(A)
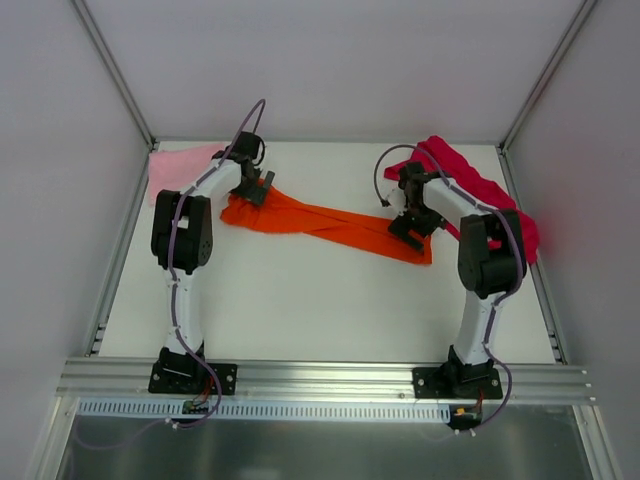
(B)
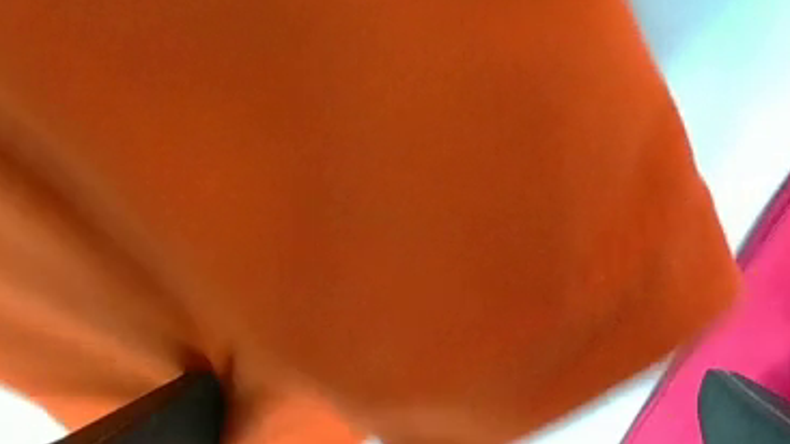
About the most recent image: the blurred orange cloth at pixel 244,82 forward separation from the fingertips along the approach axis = 15 mm.
